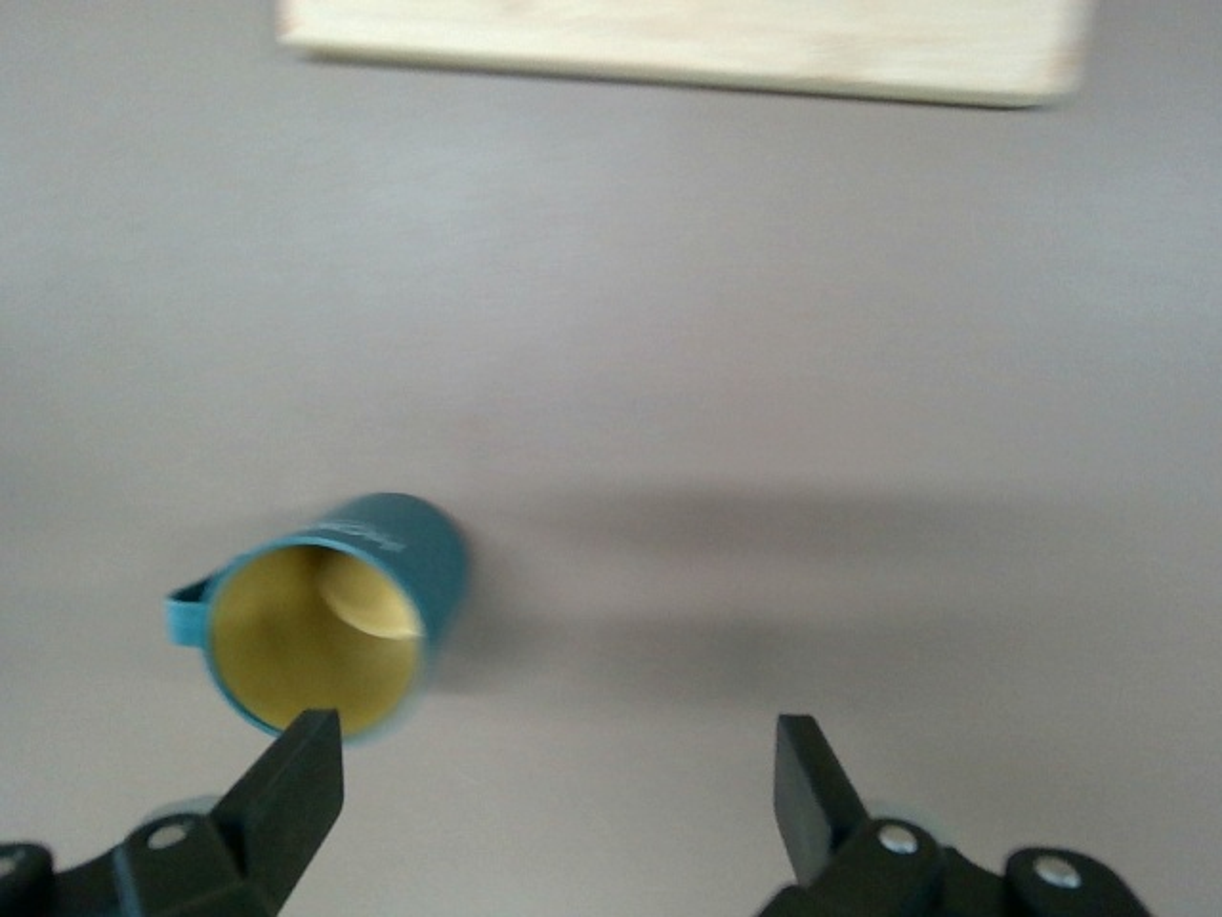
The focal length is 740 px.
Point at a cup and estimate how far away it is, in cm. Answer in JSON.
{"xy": [329, 616], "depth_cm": 34.4}
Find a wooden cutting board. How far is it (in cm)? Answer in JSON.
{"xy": [974, 52], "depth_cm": 31.5}
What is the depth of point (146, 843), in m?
0.102
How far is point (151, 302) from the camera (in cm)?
34.4
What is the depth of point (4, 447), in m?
0.355
